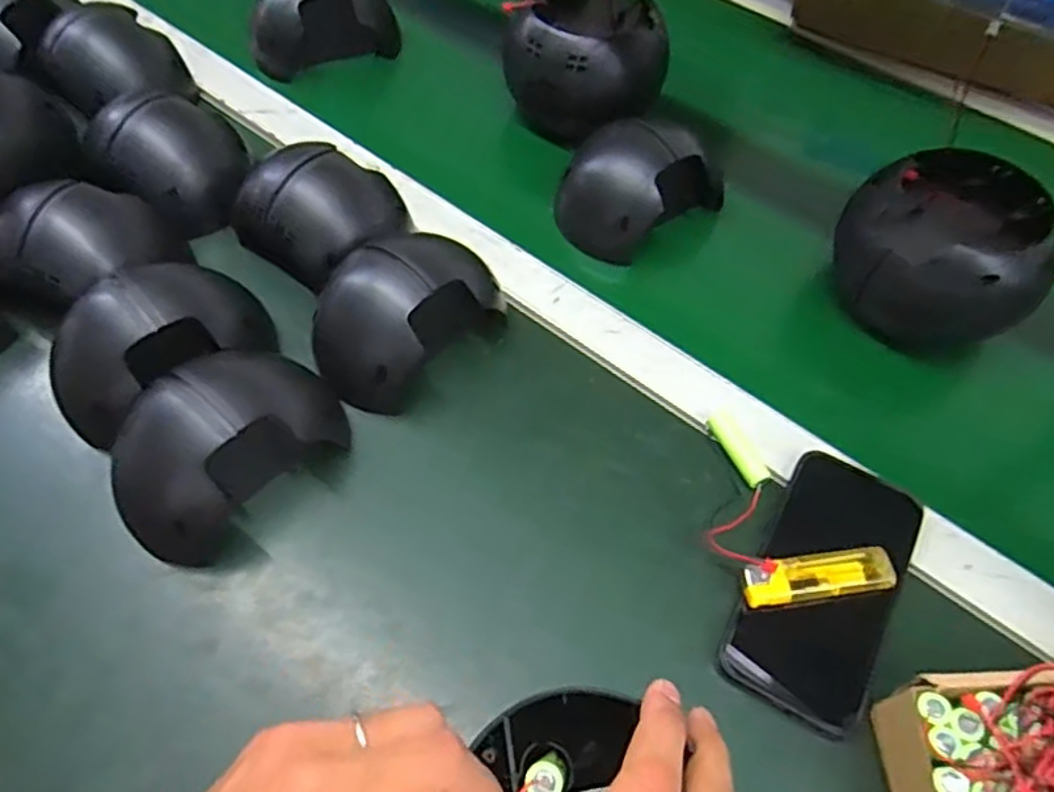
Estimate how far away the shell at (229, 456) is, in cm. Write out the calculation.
Opposite edges: (129, 532), (315, 373)
True size ~ 13.5 cm
Size in pixels = sqrt((315 - 129)**2 + (532 - 373)**2) = 245 px
Focal length ~ 730 px
Depth = focal length * true size / size in pixels = 730 * 13.5 / 245 = 40.2 cm
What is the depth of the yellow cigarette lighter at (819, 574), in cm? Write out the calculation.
Opposite edges: (742, 587), (893, 568)
True size ~ 8.1 cm
Size in pixels = sqrt((893 - 742)**2 + (587 - 568)**2) = 152 px
Depth = focal length * true size / size in pixels = 730 * 8.1 / 152 = 38.9 cm
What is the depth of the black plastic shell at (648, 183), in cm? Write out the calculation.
Opposite edges: (558, 228), (701, 142)
True size ~ 12.3 cm
Size in pixels = sqrt((701 - 558)**2 + (228 - 142)**2) = 167 px
Depth = focal length * true size / size in pixels = 730 * 12.3 / 167 = 53.8 cm
